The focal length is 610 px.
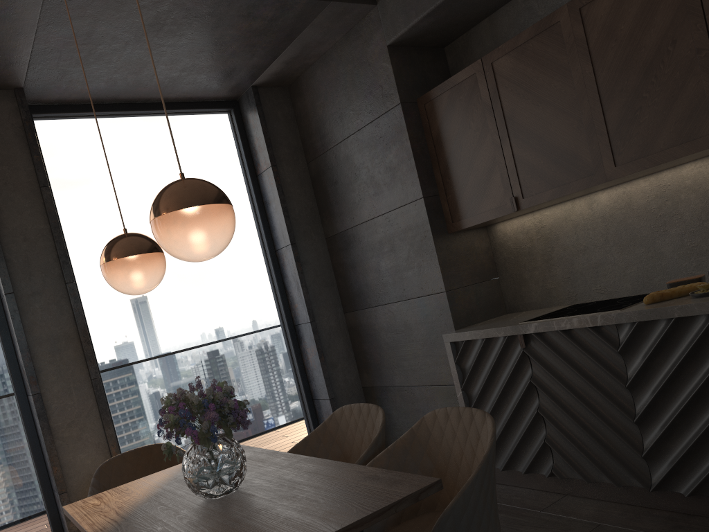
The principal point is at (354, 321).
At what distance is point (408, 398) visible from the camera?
4.38 meters

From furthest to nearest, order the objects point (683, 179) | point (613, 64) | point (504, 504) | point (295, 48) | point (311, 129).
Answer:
point (311, 129), point (295, 48), point (504, 504), point (683, 179), point (613, 64)

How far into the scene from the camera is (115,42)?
342cm

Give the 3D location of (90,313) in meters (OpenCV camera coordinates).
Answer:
(-1.74, -0.06, 4.04)

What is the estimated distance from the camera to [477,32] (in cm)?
378

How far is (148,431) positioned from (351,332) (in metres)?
1.65

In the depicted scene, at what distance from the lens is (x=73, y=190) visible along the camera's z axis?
405 cm

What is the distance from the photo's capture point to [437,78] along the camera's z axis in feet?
13.0

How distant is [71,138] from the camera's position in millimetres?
4081

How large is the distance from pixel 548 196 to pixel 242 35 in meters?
2.07

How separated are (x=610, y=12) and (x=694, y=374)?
1645 millimetres

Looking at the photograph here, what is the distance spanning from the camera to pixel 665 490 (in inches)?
111

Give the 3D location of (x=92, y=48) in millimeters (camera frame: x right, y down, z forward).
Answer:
(-1468, -1529, 3424)

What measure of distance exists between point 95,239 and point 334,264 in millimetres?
1720

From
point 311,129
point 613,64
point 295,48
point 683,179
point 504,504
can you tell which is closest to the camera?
point 613,64

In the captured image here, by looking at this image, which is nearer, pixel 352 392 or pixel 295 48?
pixel 295 48

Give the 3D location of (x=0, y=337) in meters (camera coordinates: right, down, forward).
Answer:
(-2.15, 0.09, 3.71)

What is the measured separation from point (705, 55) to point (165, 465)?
119 inches

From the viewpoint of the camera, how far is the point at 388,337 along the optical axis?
4.41 m

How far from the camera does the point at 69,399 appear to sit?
3672 millimetres

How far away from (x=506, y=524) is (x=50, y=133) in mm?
3691

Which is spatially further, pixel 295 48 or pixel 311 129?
pixel 311 129

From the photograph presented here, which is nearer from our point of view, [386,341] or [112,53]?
[112,53]
